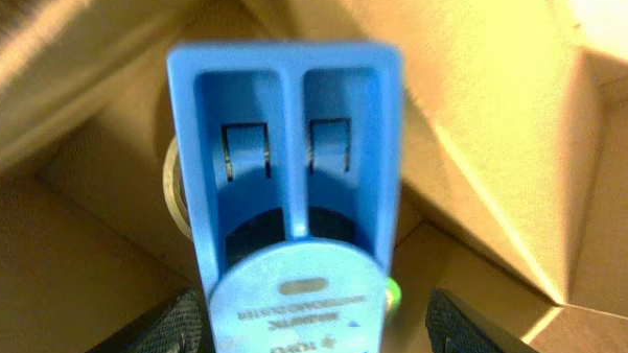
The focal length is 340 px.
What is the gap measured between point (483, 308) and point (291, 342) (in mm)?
117

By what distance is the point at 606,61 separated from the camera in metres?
0.179

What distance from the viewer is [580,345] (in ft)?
1.069

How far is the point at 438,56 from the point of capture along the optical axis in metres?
0.108

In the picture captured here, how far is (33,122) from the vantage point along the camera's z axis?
11.0 centimetres

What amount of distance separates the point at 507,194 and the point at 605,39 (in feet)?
0.383

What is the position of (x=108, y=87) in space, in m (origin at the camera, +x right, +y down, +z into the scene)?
(-0.090, -0.039, 0.148)

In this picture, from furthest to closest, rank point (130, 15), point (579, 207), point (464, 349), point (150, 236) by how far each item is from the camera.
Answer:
point (150, 236) > point (579, 207) > point (130, 15) > point (464, 349)

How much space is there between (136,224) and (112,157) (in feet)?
0.125

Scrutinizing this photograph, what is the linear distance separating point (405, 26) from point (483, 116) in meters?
0.046

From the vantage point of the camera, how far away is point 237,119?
0.074 metres

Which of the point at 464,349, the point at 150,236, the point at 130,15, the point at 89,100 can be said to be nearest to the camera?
the point at 464,349

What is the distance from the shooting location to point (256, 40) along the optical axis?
0.566 ft

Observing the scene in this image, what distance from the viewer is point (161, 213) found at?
185 millimetres

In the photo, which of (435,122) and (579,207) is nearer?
(435,122)

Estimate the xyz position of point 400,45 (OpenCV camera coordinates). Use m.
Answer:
(0.025, -0.038, 0.097)

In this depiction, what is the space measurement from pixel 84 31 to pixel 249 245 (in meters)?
0.069

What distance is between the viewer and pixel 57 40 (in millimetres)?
78

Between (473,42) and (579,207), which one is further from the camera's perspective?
(579,207)

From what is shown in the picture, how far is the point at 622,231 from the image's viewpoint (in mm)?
147

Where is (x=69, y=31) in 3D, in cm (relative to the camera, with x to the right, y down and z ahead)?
(-5.7, -3.4, 7.9)

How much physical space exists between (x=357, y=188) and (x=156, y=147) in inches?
5.15
